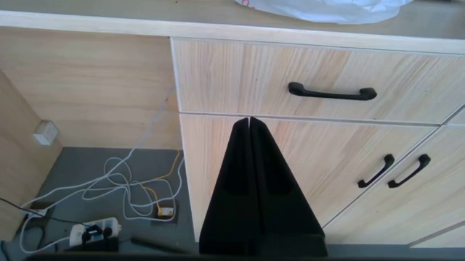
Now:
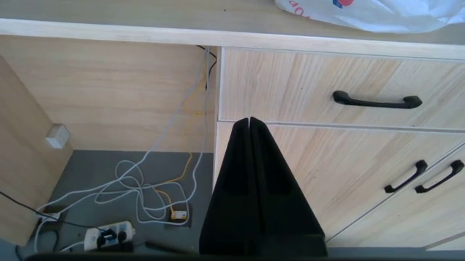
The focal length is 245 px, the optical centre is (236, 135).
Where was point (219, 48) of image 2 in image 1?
[169, 38]
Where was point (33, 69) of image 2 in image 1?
[18, 66]
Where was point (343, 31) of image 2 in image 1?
[290, 22]
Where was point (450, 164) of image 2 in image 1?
[418, 159]
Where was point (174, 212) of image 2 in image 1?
[160, 208]
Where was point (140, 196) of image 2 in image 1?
[127, 193]
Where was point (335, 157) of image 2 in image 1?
[301, 150]
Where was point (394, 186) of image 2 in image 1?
[366, 181]
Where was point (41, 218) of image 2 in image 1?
[27, 214]
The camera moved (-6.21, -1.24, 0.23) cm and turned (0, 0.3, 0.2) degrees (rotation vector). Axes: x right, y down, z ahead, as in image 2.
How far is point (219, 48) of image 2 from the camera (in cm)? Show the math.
Match in image 1: (169, 38)
Lens distortion: small
Corrected for the turn = (169, 38) rotated by (0, -0.3, -0.2) degrees = (167, 38)
Disparity in x = 167 − 219 = -52 px
Pixels from centre = 167 − 236 = -69 px
Depth = (focal length × move right − pixels from centre × move ahead) / disparity = (245 × (-6.21) − (-69) × 0.23) / (-52) = (-1521.45 − (-15.87)) / (-52) = -1505.58 / (-52) = 29.0 cm
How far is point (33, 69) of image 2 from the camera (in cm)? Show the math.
Match in image 1: (18, 66)
Lens distortion: small
Corrected for the turn = (18, 66) rotated by (0, -0.3, -0.2) degrees = (15, 66)
Disparity in x = 15 − 33 = -18 px
Pixels from centre = 15 − 236 = -221 px
Depth = (focal length × move right − pixels from centre × move ahead) / disparity = (245 × (-6.21) − (-221) × 0.23) / (-18) = (-1521.45 − (-50.83)) / (-18) = -1470.62 / (-18) = 81.7 cm
